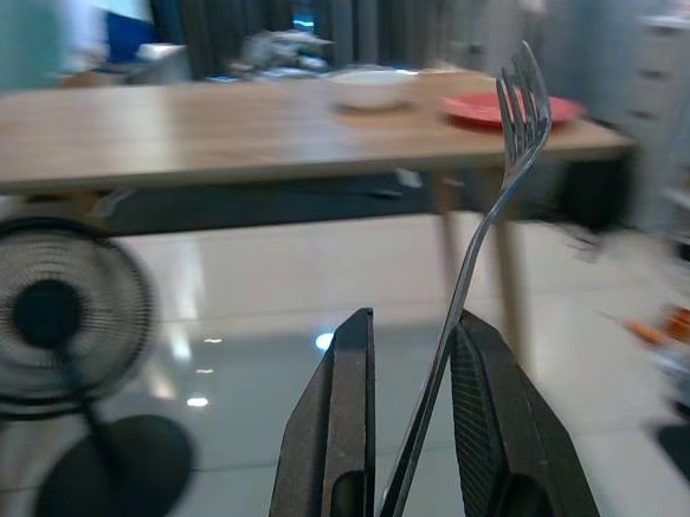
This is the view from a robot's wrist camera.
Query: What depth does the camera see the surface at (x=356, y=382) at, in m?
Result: The distance from the camera to the surface at (x=356, y=382) is 0.079 meters.
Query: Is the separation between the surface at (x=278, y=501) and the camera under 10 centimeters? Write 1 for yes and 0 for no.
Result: 1
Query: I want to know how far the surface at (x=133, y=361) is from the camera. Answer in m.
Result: From the lens, the surface at (x=133, y=361) is about 0.756 meters away.
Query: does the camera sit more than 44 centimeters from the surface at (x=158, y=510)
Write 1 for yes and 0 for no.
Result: 1
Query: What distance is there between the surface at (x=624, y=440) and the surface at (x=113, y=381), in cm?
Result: Between the surface at (x=624, y=440) and the surface at (x=113, y=381), the distance is 96.7 centimeters.
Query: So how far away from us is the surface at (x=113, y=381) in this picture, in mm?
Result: From the lens, the surface at (x=113, y=381) is about 750 millimeters away.
